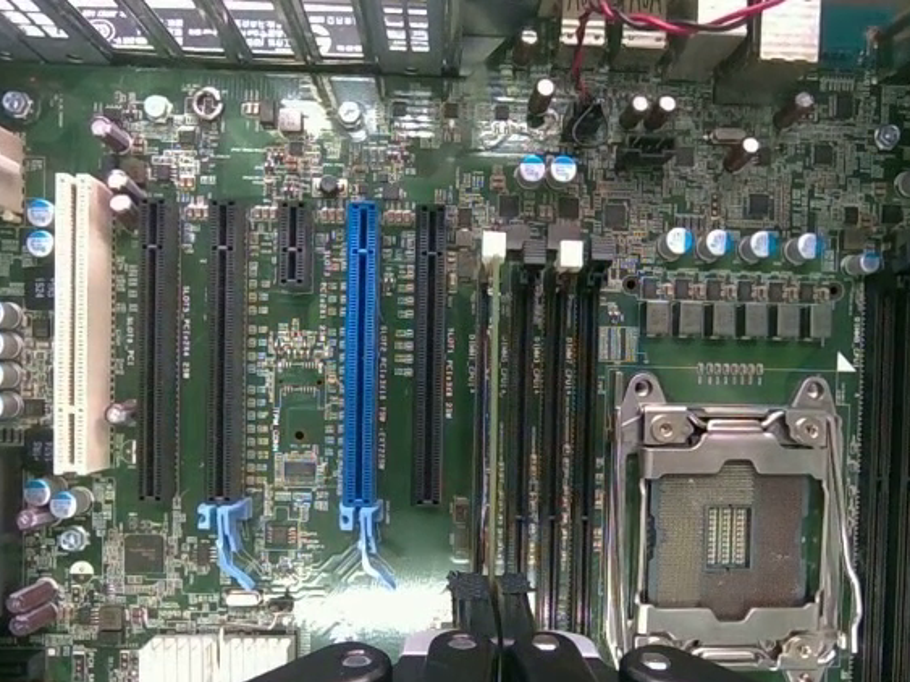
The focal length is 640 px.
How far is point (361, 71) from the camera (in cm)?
19.6
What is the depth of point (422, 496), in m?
0.196
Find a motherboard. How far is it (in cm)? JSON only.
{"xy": [362, 340], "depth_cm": 19.3}
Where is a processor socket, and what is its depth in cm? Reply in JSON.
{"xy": [726, 532], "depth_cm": 20.2}
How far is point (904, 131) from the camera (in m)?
0.205
